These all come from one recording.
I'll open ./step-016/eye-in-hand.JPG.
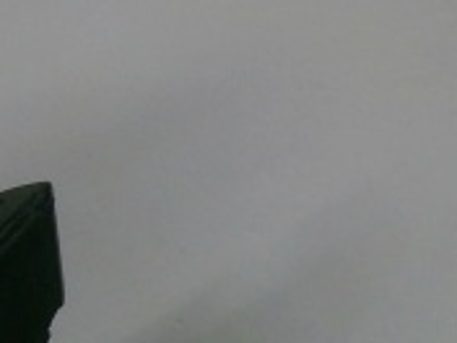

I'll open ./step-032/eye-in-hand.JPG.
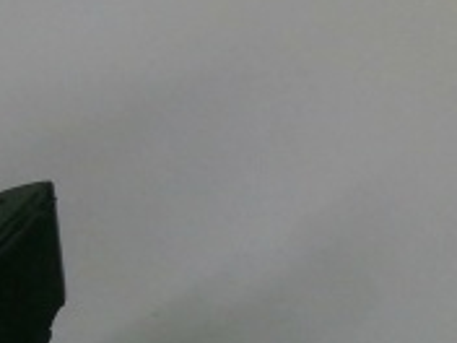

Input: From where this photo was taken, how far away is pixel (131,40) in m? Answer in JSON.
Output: {"result_m": 0.195}
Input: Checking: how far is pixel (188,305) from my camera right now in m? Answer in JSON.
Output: {"result_m": 0.140}
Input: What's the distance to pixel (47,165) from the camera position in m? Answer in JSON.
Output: {"result_m": 0.161}
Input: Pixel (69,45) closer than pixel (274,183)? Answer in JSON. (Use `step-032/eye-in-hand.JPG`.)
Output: {"result": false}
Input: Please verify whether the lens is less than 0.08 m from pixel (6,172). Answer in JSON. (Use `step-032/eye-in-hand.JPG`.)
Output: {"result": false}
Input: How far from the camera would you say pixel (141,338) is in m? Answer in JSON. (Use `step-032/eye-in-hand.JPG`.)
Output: {"result_m": 0.134}
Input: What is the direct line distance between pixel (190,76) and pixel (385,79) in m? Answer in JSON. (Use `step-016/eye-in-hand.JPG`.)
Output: {"result_m": 0.070}
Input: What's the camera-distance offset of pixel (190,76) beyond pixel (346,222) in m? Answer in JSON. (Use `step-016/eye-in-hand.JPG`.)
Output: {"result_m": 0.031}
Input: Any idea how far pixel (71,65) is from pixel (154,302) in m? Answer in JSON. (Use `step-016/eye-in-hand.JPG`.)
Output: {"result_m": 0.091}
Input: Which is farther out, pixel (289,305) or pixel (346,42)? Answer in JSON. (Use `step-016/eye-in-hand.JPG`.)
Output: {"result": "pixel (346,42)"}
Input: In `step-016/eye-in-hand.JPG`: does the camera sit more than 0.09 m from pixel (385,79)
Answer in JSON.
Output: {"result": true}
